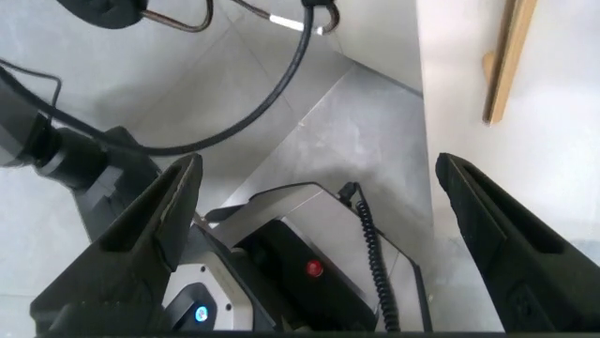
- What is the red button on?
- The robot's base
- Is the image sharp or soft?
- Slightly soft and grainy
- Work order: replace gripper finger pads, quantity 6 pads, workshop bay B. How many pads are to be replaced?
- The work order calls for 6 pads.
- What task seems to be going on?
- The task isn't clear, but an open gripper is near a white surface with a long wooden-looking piece on it.
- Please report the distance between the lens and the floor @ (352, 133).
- About 90.5cm from the camera.
